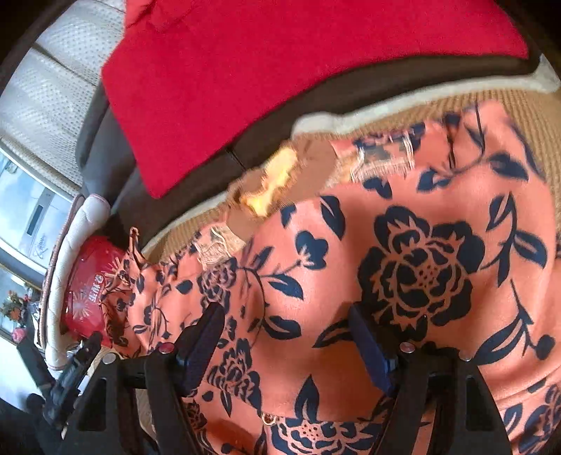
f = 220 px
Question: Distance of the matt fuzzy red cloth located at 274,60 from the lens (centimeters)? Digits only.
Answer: 24.6

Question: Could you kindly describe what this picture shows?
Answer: The picture shows a close, tilted view of floral-patterned fabric in salmon and dark blue, with a red cloth above it, black gripper fingers along the bottom and a bright window area at the left.

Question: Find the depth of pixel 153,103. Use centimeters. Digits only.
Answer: 33.3

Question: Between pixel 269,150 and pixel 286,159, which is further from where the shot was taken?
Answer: pixel 269,150

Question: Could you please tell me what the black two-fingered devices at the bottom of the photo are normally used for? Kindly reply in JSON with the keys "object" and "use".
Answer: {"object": "gripper", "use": "grasping and holding objects"}

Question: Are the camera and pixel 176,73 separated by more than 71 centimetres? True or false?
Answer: False

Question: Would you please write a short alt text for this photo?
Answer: Black gripper fingers in front of salmon-coloured fabric with a dark floral pattern, with a plain red cloth behind it.

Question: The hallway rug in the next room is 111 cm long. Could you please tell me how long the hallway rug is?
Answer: The hallway rug is 111 cm long.

